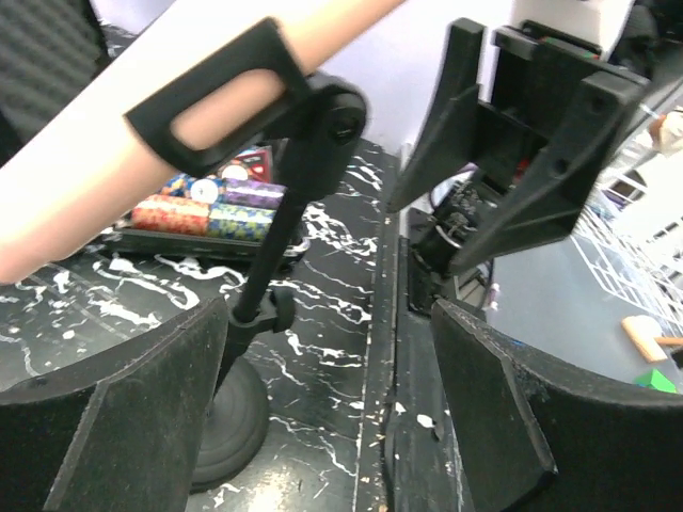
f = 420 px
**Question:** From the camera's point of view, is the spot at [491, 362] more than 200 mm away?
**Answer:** No

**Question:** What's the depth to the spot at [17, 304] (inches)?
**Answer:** 12.8 in, roughly.

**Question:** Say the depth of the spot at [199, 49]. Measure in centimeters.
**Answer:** The camera is 9.7 cm from the spot at [199, 49].

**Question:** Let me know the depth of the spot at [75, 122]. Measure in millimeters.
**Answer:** I'd say 105 mm.

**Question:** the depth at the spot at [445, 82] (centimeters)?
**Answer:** The depth is 25.8 cm.

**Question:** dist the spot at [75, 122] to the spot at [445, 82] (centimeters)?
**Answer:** The distance is about 21.7 cm.

